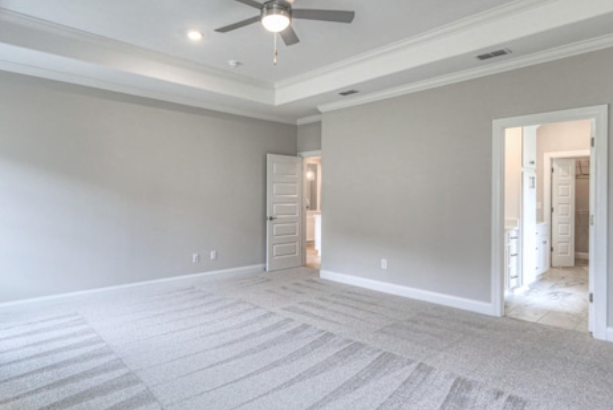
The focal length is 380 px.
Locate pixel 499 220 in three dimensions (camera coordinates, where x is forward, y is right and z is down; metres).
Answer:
(4.28, 2.08, 0.17)

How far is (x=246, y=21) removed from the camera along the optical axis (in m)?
2.84

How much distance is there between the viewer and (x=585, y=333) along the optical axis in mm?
3798

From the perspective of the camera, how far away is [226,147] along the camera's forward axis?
5873mm

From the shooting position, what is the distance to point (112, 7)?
124 inches

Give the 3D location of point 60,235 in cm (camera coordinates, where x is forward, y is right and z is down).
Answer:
(423, -291, 36)

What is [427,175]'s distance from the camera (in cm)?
482

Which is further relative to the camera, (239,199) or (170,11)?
(239,199)

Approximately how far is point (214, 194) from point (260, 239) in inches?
47.2

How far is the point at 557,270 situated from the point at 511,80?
458 centimetres

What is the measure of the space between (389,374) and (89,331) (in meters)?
2.77

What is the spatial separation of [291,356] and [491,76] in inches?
142

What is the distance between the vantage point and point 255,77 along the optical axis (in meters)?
5.19

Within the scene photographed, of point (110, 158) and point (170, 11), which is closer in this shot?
point (170, 11)

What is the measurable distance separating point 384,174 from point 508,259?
2.05 metres

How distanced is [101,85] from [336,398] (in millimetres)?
4363

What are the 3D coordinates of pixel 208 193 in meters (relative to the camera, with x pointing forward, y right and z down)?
(5.66, -1.51, -0.18)

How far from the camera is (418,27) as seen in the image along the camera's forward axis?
12.3 feet

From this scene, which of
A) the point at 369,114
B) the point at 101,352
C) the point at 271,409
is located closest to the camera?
the point at 271,409

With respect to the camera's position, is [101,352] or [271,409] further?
[101,352]

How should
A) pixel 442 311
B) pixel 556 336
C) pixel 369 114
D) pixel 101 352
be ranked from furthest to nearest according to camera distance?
pixel 369 114 > pixel 442 311 > pixel 556 336 > pixel 101 352

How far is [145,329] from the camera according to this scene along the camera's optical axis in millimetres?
3577

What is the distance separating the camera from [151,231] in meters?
5.03
